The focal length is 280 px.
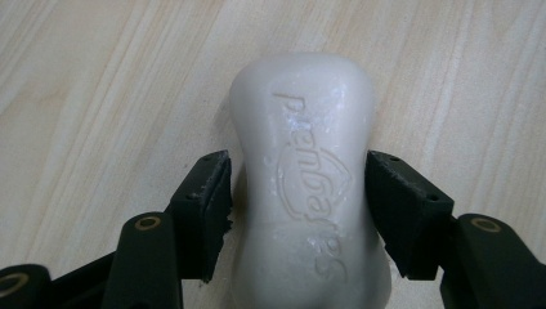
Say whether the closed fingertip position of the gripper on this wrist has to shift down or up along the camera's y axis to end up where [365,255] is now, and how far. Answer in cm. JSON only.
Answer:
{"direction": "down", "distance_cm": 1.9}

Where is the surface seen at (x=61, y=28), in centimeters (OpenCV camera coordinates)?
(-9.9, -5.9, 13.0)

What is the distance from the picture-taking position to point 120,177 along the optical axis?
0.118m

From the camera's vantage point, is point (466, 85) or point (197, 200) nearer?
point (197, 200)

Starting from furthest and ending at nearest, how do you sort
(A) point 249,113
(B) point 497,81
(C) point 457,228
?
(B) point 497,81, (A) point 249,113, (C) point 457,228

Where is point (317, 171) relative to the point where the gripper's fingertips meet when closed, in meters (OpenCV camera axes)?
(0.003, -0.003, -0.035)

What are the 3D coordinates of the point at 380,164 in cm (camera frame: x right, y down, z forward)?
(3.2, 0.3, 8.2)

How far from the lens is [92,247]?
0.115m

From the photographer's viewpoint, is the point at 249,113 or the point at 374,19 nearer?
the point at 249,113

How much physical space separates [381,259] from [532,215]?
0.079m

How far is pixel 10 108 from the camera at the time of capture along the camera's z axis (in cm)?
12.5

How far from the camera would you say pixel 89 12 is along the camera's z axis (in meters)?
0.130

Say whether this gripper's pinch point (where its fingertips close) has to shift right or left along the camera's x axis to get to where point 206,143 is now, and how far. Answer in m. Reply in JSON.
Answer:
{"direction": "left", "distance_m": 0.038}

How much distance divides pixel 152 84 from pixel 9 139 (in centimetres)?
6.7

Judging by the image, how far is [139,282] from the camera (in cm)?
4.9

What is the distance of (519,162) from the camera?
4.44 inches

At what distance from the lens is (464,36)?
0.121 meters

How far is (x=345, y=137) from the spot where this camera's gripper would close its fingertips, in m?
0.032

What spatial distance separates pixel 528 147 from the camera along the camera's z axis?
11.3cm

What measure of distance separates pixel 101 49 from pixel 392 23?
5.21 inches

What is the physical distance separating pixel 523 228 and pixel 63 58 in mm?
209

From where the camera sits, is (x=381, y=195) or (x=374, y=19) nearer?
(x=381, y=195)

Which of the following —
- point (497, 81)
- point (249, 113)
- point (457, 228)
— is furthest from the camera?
point (497, 81)

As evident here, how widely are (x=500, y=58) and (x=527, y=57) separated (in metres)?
0.011

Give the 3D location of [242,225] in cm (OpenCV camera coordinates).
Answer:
(-1.1, 2.5, 9.9)

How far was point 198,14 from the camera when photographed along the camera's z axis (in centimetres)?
12.8

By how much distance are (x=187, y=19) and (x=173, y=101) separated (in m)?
0.039
